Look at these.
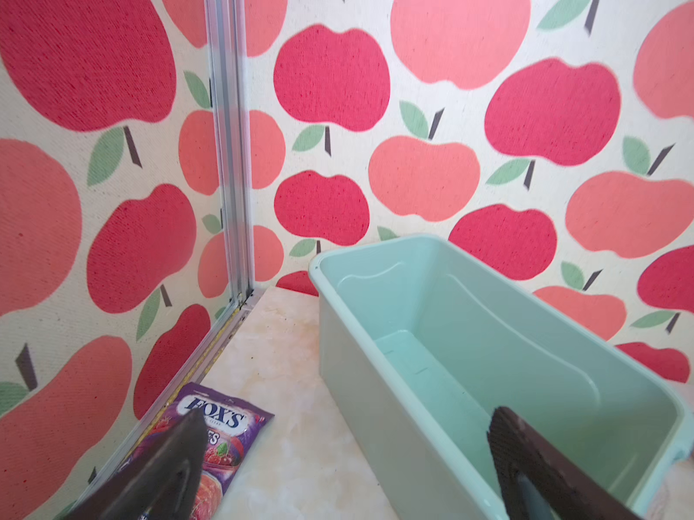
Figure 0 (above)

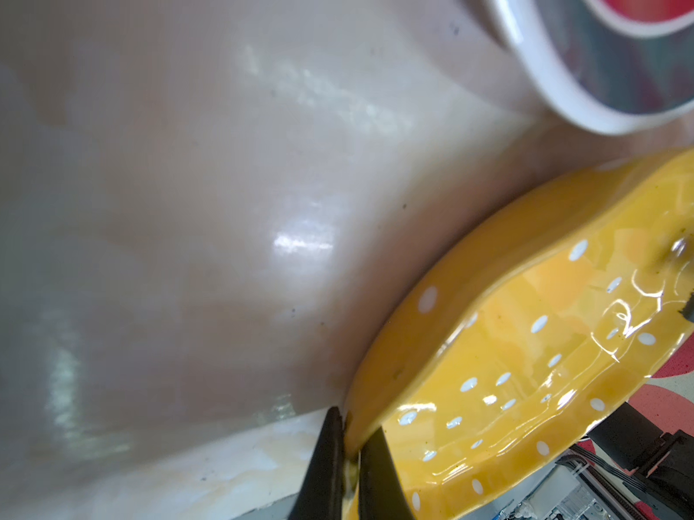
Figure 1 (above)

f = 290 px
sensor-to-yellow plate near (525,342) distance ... 133 mm
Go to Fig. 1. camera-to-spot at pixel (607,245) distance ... 117 mm
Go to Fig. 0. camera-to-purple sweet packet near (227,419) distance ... 376 mm
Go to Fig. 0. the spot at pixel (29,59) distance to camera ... 226 mm
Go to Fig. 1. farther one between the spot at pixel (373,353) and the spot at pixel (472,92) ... the spot at pixel (373,353)
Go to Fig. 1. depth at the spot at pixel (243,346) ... 72 mm
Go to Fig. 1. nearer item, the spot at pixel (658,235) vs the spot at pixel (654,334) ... the spot at pixel (658,235)
